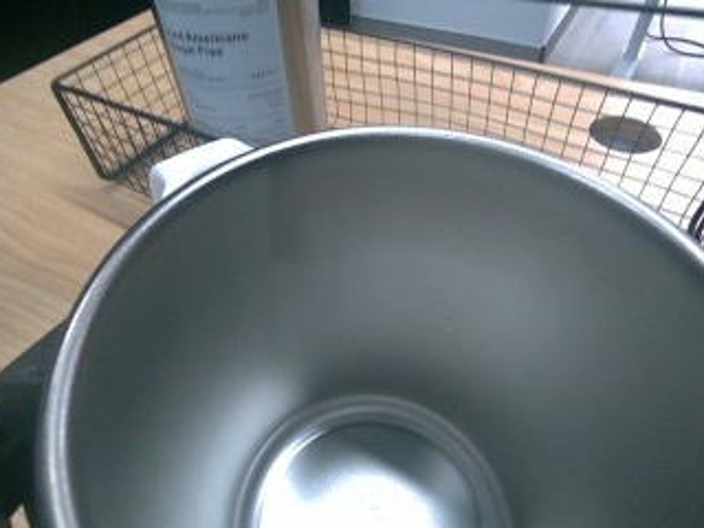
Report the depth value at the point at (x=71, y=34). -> The range from the camera to the point at (x=71, y=34) is 95.8 cm.
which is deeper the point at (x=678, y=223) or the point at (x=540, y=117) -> Looking at the point at (x=678, y=223) and the point at (x=540, y=117), the one further back is the point at (x=540, y=117).
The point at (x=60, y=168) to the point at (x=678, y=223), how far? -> A straight line from the point at (x=60, y=168) to the point at (x=678, y=223) would be 43.7 cm long.
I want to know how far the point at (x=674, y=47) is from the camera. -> The range from the camera to the point at (x=674, y=47) is 174.4 cm.
